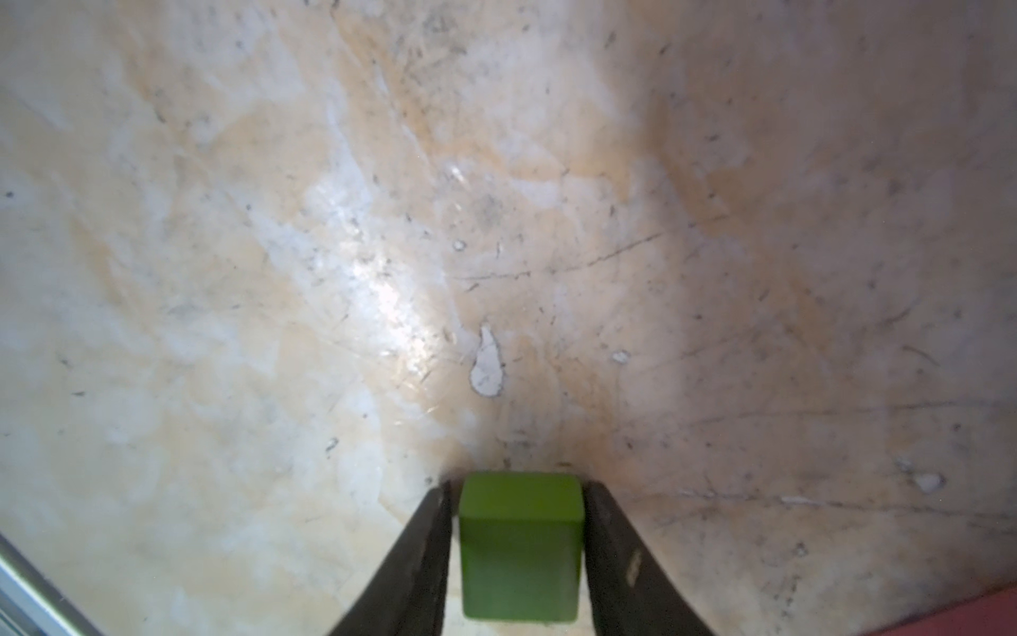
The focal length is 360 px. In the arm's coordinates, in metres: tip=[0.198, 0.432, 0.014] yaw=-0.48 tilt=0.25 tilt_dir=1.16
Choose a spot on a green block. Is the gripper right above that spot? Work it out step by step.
Green block: pixel (520, 544)
Going straight down, the gripper lands at: (511, 518)
Error right in the image ≈ 0.003 m
Error up in the image ≈ 0.001 m
Image right, in the arm's axes = (cos(yaw), sin(yaw)) = (cos(-0.48), sin(-0.48)) = (0.887, -0.462)
Image up, in the arm's axes = (-sin(yaw), cos(yaw)) = (0.462, 0.887)
Move = error right * image right + error up * image up = 0.003 * (0.887, -0.462) + 0.001 * (0.462, 0.887) = (0.003, 0.000) m
Goal = tip + move = (0.198, 0.432) + (0.003, 0.000) = (0.201, 0.432) m
Distance to move = sqrt(0.003^2 + 0.000^2) = 0.003 m
Lined up (within 0.02 m)? 0.003 < 0.02, so yes
